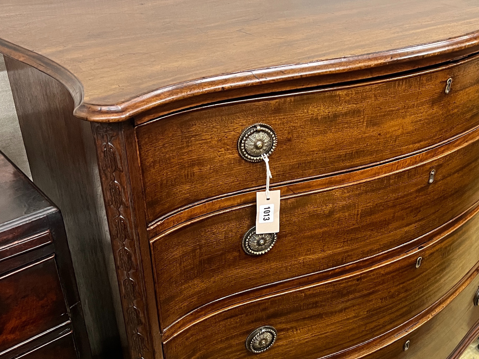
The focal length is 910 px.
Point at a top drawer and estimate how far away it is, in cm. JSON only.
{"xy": [346, 120], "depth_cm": 146.0}
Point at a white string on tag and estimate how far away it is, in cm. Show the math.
Location: (267, 176)
Edges: (266, 155), (268, 200)
Apparent span = √((268 - 266)² + (200 - 155)²) = 45 px
Actual span ≈ 7.1 cm
Distance = focal length · actual span / apparent span = 910 · 7.1 / 45 = 143.6 cm
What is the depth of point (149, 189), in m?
1.337
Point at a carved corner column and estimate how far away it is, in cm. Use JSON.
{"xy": [135, 313], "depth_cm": 143.7}
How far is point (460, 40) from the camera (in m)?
1.466
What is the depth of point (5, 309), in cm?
138.8
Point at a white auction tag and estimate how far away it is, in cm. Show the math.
Location: (268, 212)
Edges: (264, 233), (271, 189)
Apparent span = √((271 - 264)² + (233 - 189)²) = 45 px
Actual span ≈ 7.2 cm
Distance = focal length · actual span / apparent span = 910 · 7.2 / 45 = 145.6 cm
